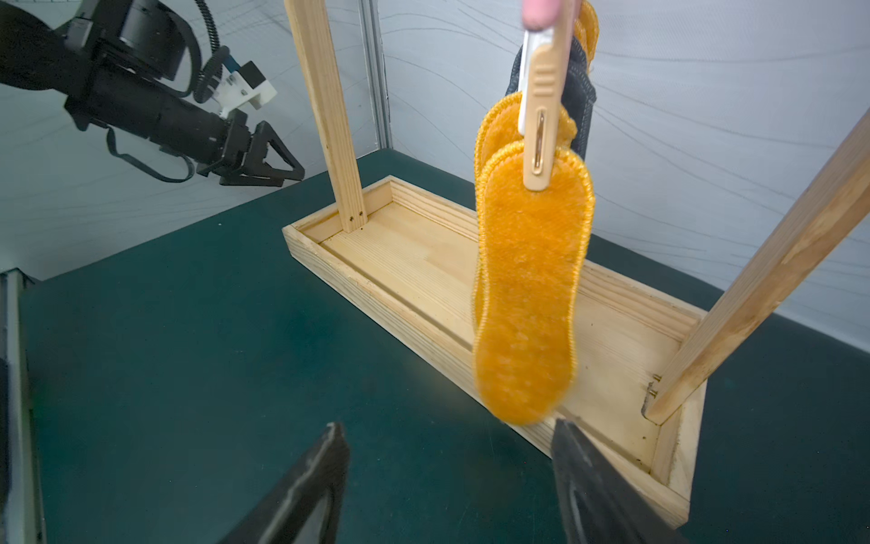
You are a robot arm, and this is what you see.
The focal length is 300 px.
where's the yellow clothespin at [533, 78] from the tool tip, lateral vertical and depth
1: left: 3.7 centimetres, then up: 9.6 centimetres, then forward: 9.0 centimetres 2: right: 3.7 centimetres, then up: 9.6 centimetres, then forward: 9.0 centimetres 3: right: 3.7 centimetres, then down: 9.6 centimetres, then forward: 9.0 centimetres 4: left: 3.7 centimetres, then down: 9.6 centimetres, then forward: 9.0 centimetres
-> 2
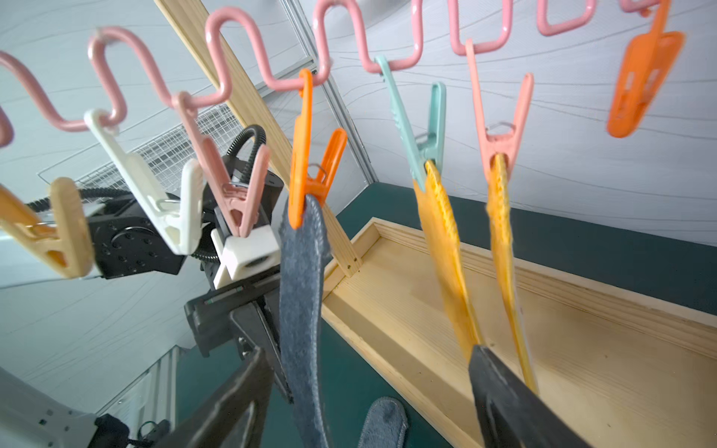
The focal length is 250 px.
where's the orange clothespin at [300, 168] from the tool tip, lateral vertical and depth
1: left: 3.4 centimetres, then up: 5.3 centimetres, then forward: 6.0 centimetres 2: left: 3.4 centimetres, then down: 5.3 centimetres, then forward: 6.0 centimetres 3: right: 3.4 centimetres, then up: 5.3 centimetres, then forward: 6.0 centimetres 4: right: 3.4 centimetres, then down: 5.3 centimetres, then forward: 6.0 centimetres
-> 1
